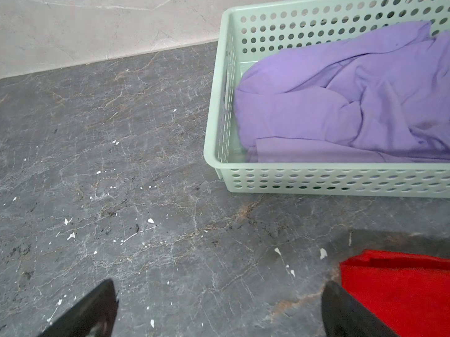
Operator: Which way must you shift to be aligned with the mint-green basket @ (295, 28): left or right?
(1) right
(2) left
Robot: (1) right
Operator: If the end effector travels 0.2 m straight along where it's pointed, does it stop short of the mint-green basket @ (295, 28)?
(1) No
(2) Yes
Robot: (2) Yes
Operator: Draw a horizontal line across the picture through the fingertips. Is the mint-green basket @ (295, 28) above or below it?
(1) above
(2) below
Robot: (1) above
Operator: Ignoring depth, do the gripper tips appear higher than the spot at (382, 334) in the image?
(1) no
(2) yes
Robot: (2) yes
